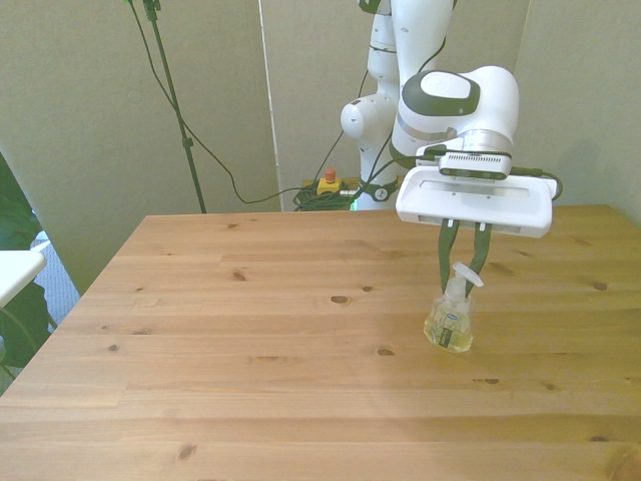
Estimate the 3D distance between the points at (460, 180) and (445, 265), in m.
0.124
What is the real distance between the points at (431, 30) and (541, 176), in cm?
33.6
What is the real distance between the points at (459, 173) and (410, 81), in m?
0.154
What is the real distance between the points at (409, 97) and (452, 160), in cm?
11.1
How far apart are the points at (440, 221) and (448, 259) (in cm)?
5.6
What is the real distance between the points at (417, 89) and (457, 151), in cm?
10.6
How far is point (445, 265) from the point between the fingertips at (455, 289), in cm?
3.3
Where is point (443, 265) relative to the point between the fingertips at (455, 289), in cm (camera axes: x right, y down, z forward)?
-1.3, -3.1, 0.7
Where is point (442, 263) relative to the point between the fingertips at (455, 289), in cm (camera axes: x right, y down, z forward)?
-1.4, -3.3, 0.8
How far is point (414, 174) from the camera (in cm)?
57.0
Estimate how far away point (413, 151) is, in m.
0.634
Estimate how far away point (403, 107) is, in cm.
57.6
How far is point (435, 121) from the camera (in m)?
0.562
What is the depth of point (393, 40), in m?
0.687
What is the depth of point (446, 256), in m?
0.518
